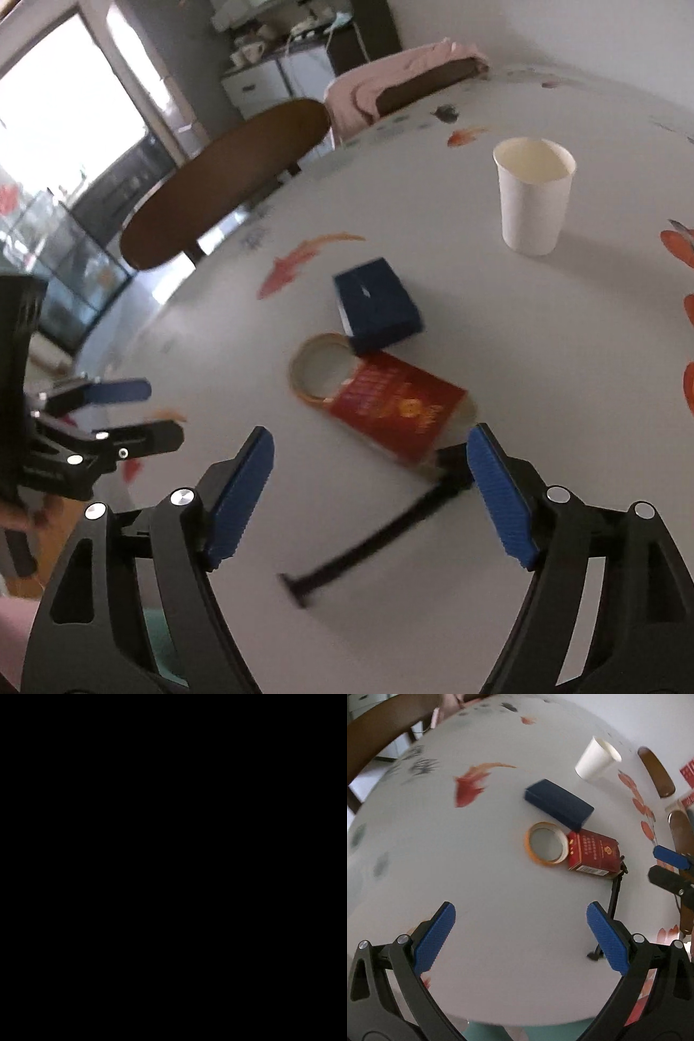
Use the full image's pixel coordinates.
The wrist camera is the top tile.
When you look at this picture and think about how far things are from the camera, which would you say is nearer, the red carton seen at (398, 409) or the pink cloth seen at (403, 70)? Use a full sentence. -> Comparing how far the red carton seen at (398, 409) and the pink cloth seen at (403, 70) are from the camera, the nearer is the red carton.
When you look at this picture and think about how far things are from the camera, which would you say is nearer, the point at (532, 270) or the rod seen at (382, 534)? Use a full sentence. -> Comparing how far the point at (532, 270) and the rod seen at (382, 534) are from the camera, the nearer is the rod seen at (382, 534).
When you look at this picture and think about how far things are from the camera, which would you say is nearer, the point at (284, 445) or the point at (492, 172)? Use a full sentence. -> Comparing how far the point at (284, 445) and the point at (492, 172) are from the camera, the nearer is the point at (284, 445).
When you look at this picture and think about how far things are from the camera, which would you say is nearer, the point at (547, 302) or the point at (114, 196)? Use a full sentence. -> Comparing how far the point at (547, 302) and the point at (114, 196) are from the camera, the nearer is the point at (547, 302).
